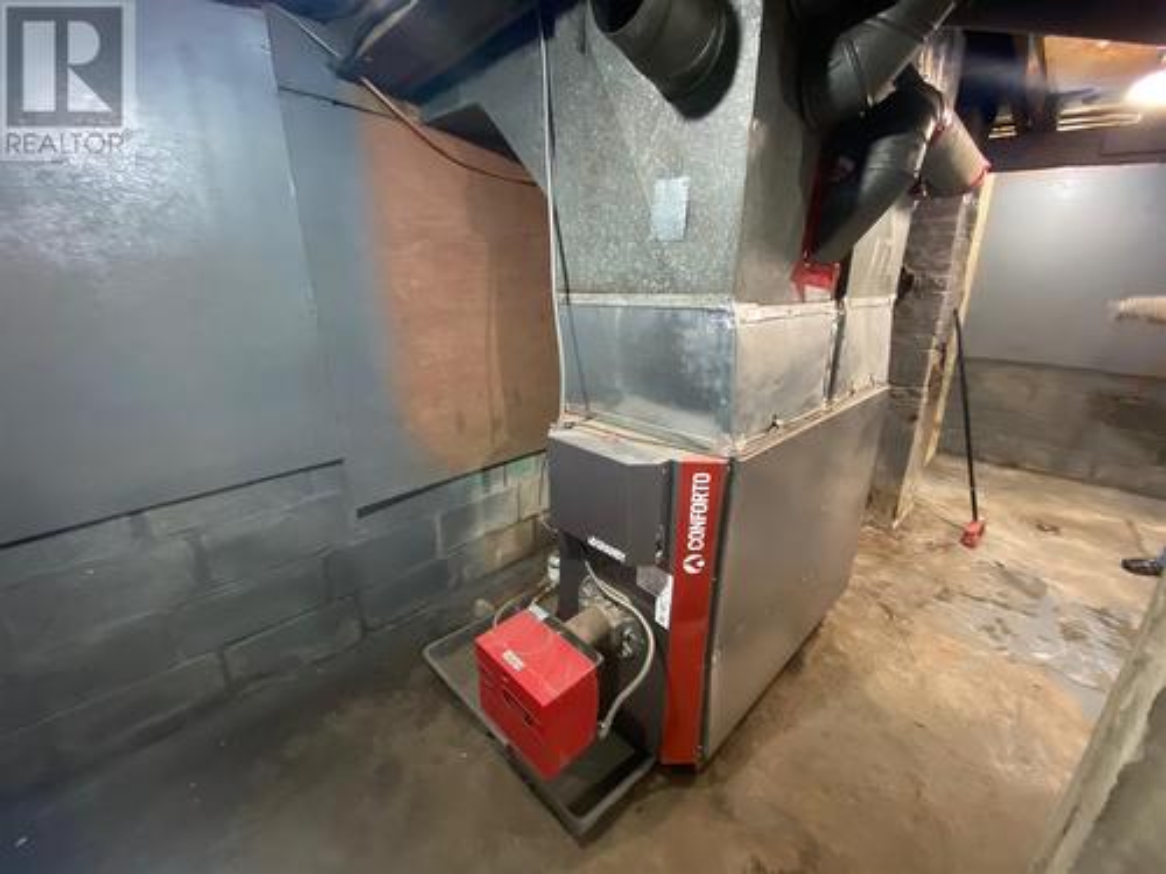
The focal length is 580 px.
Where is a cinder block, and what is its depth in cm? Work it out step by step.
Pixel: (136, 712)
Opposite edges: (57, 746), (222, 672)
Apparent size = √((222 - 57)² + (746 - 672)²) = 181 px
Physical size ≈ 34.0 cm
Distance from the camera = focal length × physical size / apparent size = 580 × 34.0 / 181 = 109.0 cm
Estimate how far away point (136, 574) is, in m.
1.047
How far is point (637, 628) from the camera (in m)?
0.998
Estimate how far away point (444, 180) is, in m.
1.228
